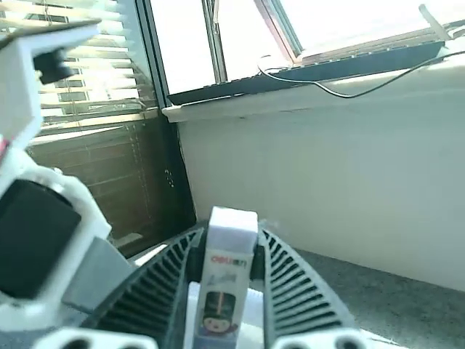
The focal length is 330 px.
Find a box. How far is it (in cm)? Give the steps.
Location: (231, 241)
Edges: (201, 276), (248, 283)
Span in the image = sqrt((248 - 201)**2 + (283 - 276)**2) = 48 px
Actual span ~ 1.7 cm
Depth = focal length * actual span / span in the image = 330 * 1.7 / 48 = 11.7 cm
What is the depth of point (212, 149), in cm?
64.9
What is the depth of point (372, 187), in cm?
44.0
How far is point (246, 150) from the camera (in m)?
0.58
